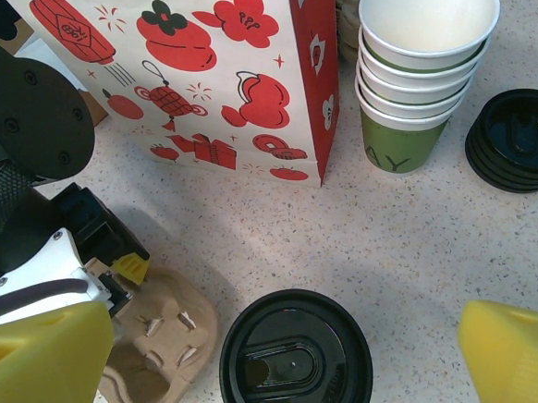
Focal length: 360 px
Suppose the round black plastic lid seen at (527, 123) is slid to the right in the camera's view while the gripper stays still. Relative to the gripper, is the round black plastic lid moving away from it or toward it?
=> Away from it
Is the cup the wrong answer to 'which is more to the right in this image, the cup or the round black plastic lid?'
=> Yes
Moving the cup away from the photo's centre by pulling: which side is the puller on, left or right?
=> Right
